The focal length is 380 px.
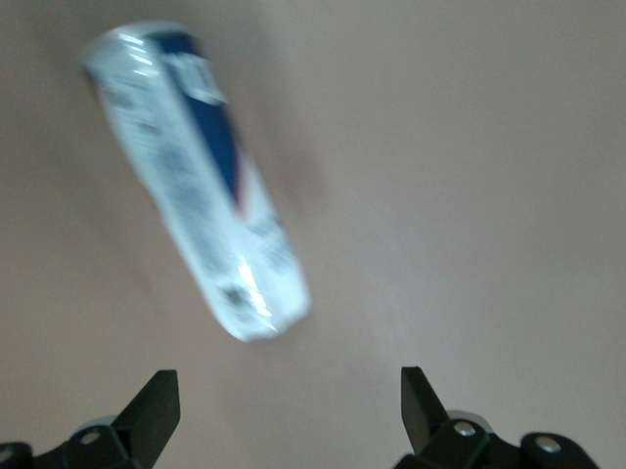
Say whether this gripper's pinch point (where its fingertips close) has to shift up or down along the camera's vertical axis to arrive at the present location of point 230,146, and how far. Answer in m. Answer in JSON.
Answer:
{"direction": "up", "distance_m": 0.113}

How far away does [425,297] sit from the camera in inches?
13.44

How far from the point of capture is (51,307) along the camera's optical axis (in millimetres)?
331

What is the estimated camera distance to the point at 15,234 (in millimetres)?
314

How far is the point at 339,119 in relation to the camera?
0.989ft

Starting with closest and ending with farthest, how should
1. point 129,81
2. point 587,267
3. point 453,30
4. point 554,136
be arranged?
point 129,81
point 453,30
point 554,136
point 587,267

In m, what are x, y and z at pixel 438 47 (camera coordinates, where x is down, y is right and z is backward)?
(-0.145, 0.095, -0.289)

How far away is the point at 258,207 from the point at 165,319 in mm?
169

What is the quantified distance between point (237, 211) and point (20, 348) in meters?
0.27

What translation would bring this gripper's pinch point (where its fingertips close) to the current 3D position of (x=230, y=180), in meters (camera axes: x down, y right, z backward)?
(-0.093, -0.039, -0.058)

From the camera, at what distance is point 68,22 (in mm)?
274

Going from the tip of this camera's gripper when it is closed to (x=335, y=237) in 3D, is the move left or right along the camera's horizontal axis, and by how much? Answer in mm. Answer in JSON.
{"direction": "right", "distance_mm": 28}

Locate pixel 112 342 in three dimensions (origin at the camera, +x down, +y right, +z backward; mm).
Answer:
(97, -184, -341)

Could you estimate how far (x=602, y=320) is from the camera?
354 mm

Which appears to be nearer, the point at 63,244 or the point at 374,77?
the point at 374,77

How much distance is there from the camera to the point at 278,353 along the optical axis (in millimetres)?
349

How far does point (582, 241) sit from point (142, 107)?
365 millimetres

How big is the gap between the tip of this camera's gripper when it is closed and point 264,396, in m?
0.22

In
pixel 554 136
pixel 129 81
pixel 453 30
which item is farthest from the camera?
pixel 554 136

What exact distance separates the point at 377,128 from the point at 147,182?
7.02 inches

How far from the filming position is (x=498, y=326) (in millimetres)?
351

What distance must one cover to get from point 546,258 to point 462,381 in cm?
14.0

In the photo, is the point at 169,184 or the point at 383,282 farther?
the point at 383,282

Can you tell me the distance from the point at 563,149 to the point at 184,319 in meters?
0.36

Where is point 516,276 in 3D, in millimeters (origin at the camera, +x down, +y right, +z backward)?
(36, 182, -340)

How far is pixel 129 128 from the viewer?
8.24 inches

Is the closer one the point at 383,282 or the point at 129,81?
the point at 129,81
